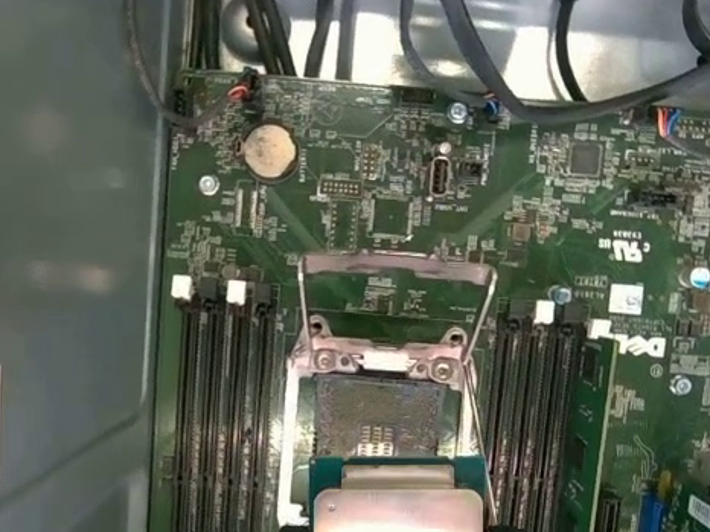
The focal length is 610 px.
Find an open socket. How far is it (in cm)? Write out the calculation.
Location: (374, 421)
Endpoints: (286, 384), (476, 402)
Apparent size = sqrt((476 - 286)^2 + (402 - 384)^2) = 191 px
Real size: about 7.6 cm
Distance from the camera = focal length * real size / apparent size = 610 * 7.6 / 191 = 24.3 cm
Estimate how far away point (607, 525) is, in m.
0.242
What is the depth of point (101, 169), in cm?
18.4
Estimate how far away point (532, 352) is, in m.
0.239
